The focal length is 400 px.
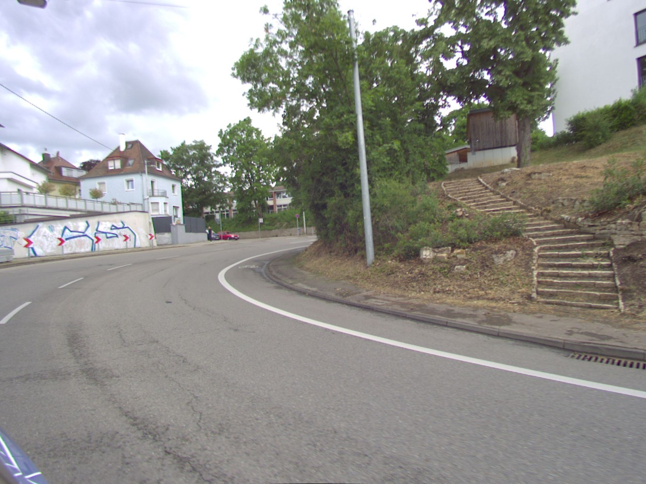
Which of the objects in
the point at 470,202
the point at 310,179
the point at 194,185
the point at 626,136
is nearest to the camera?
the point at 470,202

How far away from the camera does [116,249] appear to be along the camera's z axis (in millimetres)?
35539

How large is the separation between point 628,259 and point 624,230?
0.94m

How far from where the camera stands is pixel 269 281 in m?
15.8

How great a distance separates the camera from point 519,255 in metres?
10.4

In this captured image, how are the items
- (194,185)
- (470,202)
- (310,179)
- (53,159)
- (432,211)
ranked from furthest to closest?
(194,185)
(53,159)
(310,179)
(470,202)
(432,211)

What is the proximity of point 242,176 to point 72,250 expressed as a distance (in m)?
33.7

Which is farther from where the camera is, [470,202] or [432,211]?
[470,202]

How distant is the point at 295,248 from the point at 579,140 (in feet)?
73.3

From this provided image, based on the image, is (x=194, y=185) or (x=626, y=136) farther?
(x=194, y=185)

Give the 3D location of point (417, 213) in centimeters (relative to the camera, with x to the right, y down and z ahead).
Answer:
(303, -89, 1293)

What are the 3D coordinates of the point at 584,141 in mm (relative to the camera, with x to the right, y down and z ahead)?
(14445, -5377, 22342)

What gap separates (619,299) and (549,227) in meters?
4.49

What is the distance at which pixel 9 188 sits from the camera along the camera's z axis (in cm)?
3094

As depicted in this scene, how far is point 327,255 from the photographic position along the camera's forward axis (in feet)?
59.6

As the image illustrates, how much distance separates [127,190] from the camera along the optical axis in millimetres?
48786

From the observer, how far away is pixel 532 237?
11.5 metres

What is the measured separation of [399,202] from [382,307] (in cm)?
501

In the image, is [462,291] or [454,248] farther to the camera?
[454,248]

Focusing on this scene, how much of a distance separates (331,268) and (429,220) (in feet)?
13.2

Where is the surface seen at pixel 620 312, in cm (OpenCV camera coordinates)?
(569, 131, 777)

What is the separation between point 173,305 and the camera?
10.5 m

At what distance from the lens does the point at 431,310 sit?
9.11m
